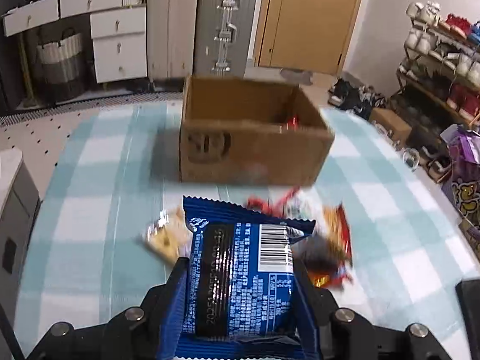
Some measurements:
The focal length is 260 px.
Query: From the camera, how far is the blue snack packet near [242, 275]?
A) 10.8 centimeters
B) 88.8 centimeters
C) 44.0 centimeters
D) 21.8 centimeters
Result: A
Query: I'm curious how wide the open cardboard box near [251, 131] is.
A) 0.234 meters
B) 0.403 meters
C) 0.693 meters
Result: A
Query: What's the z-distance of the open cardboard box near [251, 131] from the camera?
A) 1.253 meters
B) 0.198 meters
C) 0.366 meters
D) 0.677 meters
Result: C
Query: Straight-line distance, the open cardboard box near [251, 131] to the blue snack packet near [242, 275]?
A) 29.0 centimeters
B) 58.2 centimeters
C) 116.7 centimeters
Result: A
